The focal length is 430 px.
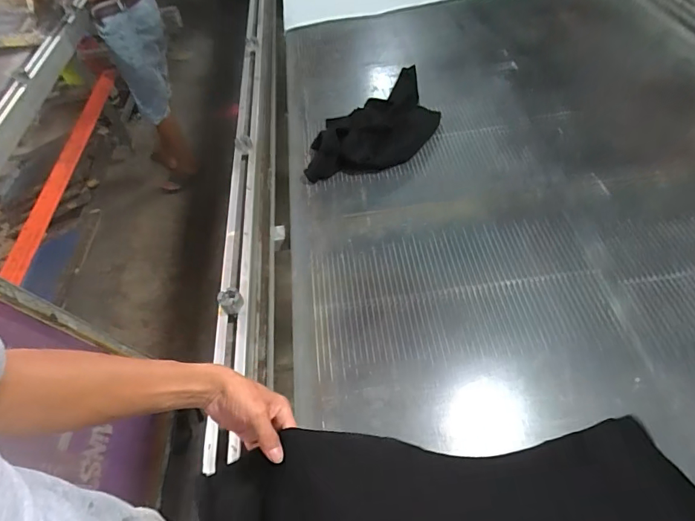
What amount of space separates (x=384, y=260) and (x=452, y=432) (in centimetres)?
32.5

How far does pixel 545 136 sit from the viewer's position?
92.8cm

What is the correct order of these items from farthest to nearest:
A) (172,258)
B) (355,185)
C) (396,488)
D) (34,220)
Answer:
(172,258) → (34,220) → (355,185) → (396,488)

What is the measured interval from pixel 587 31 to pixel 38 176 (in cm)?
208.8

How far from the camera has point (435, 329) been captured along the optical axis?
2.365 ft

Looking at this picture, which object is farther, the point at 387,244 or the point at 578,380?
the point at 387,244

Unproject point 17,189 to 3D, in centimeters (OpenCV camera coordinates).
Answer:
(-138.5, -29.8, 179.5)

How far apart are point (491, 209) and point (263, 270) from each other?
0.465 metres

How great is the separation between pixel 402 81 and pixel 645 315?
80.2 centimetres

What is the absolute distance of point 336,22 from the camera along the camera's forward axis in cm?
135.1

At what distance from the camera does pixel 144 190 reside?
206.1cm

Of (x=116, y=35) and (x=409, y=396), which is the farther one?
(x=116, y=35)

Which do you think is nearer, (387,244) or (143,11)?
(387,244)

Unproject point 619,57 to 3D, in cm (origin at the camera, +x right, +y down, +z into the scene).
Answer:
(77.0, -57.4, 121.0)

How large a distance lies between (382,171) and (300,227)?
0.743ft

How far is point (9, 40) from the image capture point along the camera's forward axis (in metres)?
1.230

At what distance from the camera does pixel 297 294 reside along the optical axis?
0.770 m

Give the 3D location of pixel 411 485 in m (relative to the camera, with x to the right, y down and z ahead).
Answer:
(0.085, 0.301, 0.571)

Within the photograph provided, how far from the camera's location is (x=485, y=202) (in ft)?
2.863

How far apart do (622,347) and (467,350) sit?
0.232 meters

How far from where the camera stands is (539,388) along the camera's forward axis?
0.637 m

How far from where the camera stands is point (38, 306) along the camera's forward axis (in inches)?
41.28

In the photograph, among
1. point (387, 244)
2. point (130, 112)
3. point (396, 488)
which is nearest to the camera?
point (396, 488)
